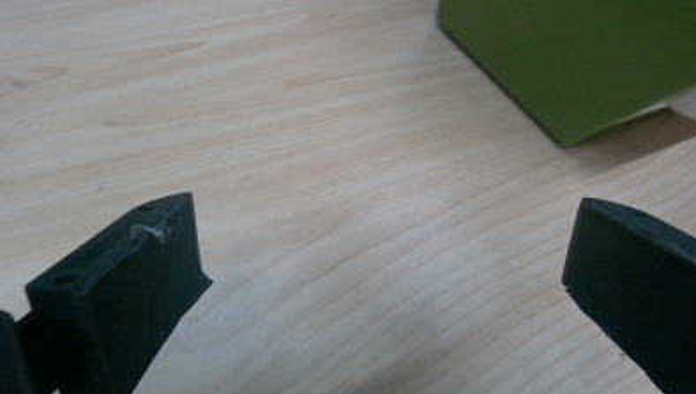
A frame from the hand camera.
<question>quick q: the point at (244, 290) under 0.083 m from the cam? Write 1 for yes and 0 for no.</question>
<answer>0</answer>
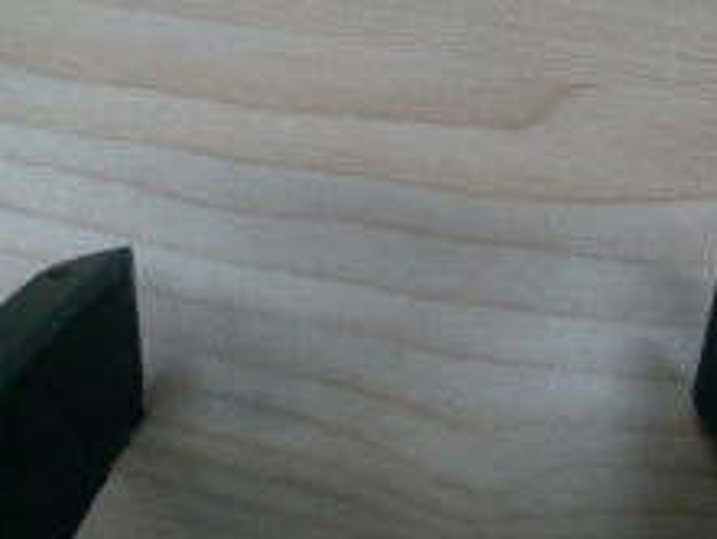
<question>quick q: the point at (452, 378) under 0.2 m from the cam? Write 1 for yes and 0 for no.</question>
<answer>1</answer>
